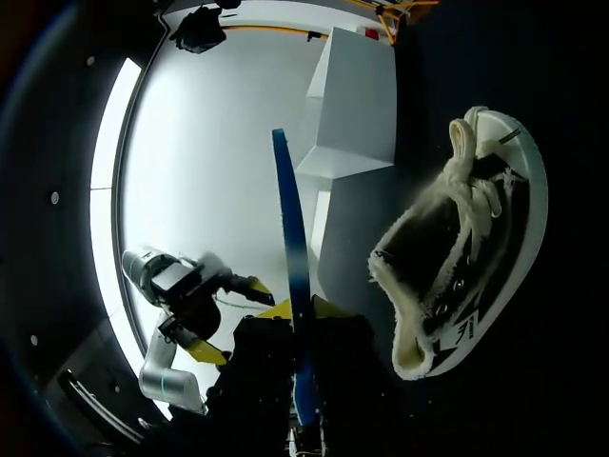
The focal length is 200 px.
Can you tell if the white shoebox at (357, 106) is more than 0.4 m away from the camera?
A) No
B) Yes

A) No

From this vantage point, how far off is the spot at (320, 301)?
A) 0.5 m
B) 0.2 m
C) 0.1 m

C) 0.1 m

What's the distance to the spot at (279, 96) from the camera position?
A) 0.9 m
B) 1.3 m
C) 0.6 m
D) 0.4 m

B) 1.3 m

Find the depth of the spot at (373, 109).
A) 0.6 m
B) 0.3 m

B) 0.3 m

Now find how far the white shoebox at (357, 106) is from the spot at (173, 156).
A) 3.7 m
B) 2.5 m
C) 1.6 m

C) 1.6 m

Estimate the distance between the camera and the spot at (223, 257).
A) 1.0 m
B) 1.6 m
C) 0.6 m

B) 1.6 m

